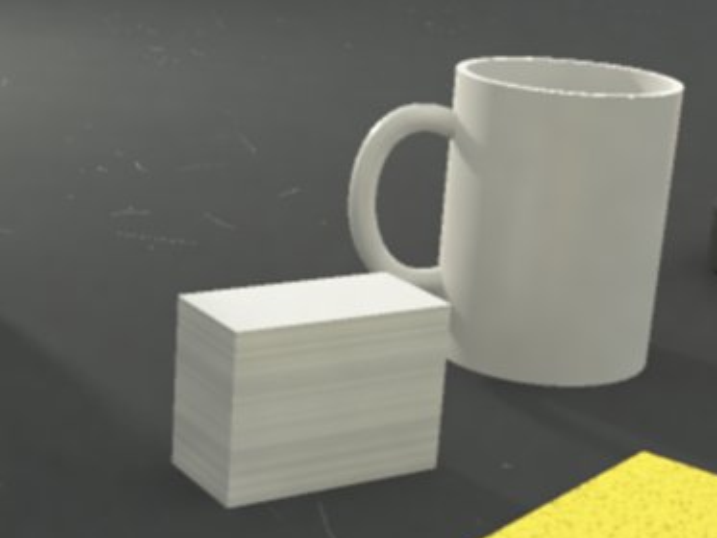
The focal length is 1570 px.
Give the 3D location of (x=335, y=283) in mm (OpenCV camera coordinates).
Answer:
(-7, 5, 487)

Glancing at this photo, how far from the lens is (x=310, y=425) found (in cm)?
45.8

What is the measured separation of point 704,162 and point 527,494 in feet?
1.84

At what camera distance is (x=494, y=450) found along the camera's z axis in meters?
0.51

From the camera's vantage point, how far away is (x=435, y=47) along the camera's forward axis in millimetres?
1415

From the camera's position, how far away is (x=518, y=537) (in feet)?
1.21

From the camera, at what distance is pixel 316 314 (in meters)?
0.46

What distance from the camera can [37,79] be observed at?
1.11 meters

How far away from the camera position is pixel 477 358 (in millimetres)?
578

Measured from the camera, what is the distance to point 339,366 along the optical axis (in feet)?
1.50

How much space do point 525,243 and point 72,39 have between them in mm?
825

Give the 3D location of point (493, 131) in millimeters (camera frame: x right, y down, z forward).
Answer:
(48, -48, 557)
